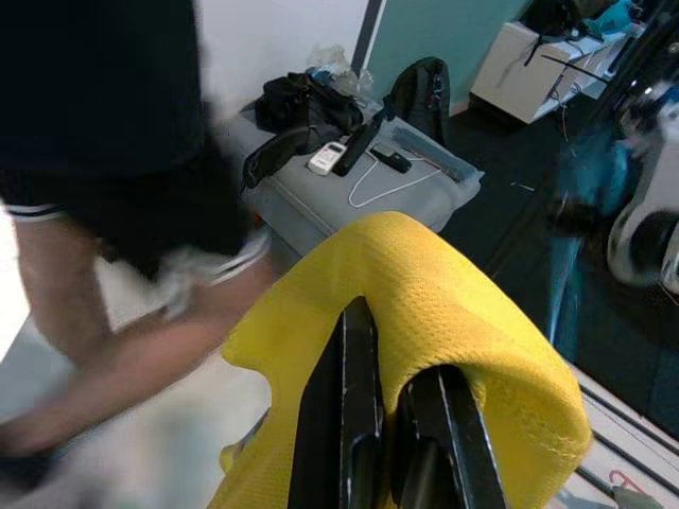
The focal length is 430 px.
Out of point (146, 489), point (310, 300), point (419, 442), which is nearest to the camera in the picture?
point (419, 442)

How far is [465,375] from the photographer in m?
0.07

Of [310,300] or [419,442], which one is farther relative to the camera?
[310,300]

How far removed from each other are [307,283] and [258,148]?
0.93m

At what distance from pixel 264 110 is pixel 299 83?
11.0 cm

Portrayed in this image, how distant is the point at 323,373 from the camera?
75 mm

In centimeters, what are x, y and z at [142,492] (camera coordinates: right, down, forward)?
(-38.4, 45.2, 81.3)

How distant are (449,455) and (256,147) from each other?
1043 millimetres

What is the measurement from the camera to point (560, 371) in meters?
0.08

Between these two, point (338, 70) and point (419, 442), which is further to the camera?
point (338, 70)

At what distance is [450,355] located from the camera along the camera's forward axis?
0.233ft

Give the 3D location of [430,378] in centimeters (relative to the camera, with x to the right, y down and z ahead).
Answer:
(1.4, 2.0, 7.0)

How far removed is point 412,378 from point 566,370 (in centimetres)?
3.5

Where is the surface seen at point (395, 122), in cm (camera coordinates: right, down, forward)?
(15.2, -40.2, 131.9)

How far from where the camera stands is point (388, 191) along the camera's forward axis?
3.494ft

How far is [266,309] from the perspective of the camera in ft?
0.49

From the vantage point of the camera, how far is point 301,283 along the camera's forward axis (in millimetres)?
141

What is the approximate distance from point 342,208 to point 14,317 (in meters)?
0.76

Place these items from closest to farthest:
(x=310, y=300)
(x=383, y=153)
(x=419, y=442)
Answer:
(x=419, y=442) → (x=310, y=300) → (x=383, y=153)

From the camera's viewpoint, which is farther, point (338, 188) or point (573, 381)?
point (338, 188)

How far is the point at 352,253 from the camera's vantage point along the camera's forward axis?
0.12 meters

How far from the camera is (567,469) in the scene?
0.279 ft
